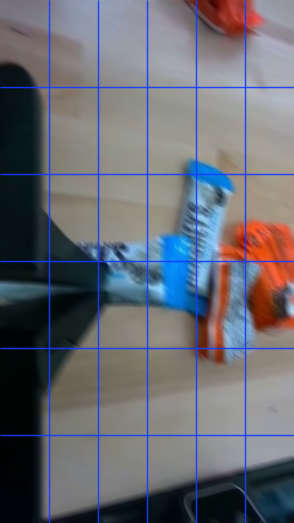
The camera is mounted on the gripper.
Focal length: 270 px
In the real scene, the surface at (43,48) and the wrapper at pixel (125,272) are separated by 13.3 cm, point to point.
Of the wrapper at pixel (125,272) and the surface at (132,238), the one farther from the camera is the surface at (132,238).
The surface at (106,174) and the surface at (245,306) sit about 12.1 cm from each other.
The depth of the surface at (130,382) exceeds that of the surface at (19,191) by 12.8 cm.
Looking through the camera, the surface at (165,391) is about 17.1 cm away.
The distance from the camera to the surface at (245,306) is 17.2 cm.
